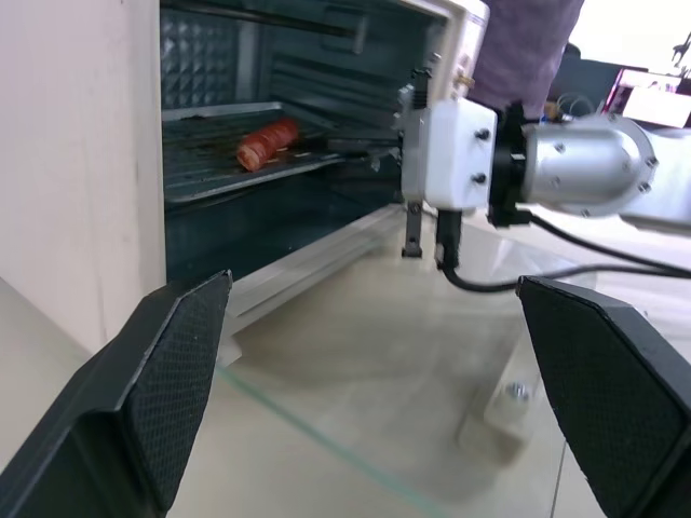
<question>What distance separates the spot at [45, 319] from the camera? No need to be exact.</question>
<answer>The spot at [45, 319] sits about 22 cm away.</answer>
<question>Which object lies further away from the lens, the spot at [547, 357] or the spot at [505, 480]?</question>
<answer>The spot at [505, 480] is deeper.</answer>
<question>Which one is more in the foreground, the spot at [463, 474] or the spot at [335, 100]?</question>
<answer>The spot at [463, 474].</answer>
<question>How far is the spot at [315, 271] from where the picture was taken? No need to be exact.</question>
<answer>Estimated at 26 cm.</answer>
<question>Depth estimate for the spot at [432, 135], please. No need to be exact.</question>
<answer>That's 20 cm.</answer>
